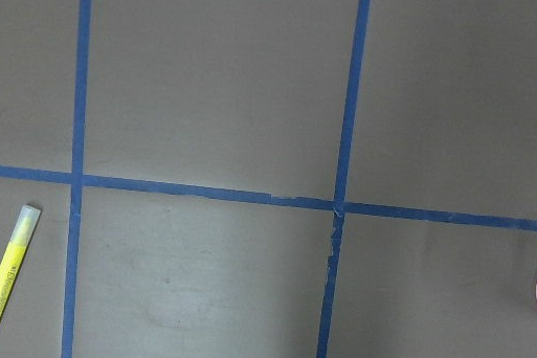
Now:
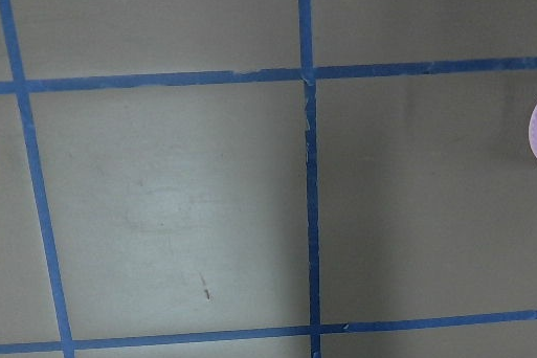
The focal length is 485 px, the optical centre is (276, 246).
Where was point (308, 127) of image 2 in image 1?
[331, 253]
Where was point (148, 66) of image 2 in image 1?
[195, 178]
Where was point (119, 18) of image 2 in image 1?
[178, 134]
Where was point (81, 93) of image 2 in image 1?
[129, 193]
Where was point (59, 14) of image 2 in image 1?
[124, 123]
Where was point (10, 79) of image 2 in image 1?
[69, 171]
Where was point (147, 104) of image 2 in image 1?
[187, 211]
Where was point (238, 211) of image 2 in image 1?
[253, 320]
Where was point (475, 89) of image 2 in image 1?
[489, 242]
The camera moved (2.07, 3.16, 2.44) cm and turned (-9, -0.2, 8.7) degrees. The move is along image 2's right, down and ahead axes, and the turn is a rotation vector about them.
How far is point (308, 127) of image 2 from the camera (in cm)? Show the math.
In image 1: (331, 253)
Lens distortion: small
With the camera's turn undone = (331, 253) rotated by (9, 0.2, -8.7) degrees = (328, 168)
Shift in y = 168 - 127 = 41 px
Pixels from centre = 168 - 246 = -78 px
Depth = (focal length * move down - pixels from centre * move ahead) / shift = (485 * 3.16 - (-78) * 2.44) / 41 = (1532.6 - (-190.32)) / 41 = 1722.92 / 41 = 42.0 cm
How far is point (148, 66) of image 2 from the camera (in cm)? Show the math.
In image 1: (195, 178)
Lens distortion: small
With the camera's turn undone = (195, 178) rotated by (9, 0.2, -8.7) degrees = (179, 112)
Shift in y = 112 - 66 = 46 px
Pixels from centre = 112 - 246 = -134 px
Depth = (focal length * move down - pixels from centre * move ahead) / shift = (485 * 3.16 - (-134) * 2.44) / 46 = (1532.6 - (-326.96)) / 46 = 1859.56 / 46 = 40.4 cm
